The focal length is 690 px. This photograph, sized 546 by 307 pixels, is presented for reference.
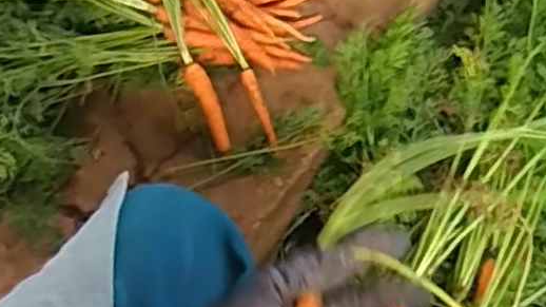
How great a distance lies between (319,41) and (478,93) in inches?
6.98

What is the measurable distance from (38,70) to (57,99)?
38mm

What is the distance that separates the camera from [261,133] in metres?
0.694

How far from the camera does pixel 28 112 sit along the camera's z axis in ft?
2.100

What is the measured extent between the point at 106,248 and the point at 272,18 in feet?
1.052

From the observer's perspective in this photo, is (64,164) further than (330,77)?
No

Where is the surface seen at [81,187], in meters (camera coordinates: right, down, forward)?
(-0.189, 0.033, 0.685)

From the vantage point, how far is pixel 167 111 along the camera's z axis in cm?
71.7

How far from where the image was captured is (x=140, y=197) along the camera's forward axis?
1.845 feet

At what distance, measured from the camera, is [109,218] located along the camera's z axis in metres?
0.547

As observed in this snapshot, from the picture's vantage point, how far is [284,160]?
0.682 m

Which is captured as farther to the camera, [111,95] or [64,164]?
[111,95]

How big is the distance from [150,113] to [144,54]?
0.204ft

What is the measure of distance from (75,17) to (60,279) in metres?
0.291

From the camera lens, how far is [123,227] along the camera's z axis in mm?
538

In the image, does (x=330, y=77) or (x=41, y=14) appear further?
(x=330, y=77)

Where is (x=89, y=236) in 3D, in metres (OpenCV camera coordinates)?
(-0.143, 0.065, 0.540)

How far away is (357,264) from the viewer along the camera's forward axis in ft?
1.511

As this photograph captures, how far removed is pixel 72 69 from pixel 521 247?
18.20 inches

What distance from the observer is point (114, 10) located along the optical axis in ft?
2.261

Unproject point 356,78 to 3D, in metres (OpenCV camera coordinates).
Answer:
(0.087, -0.077, 0.716)
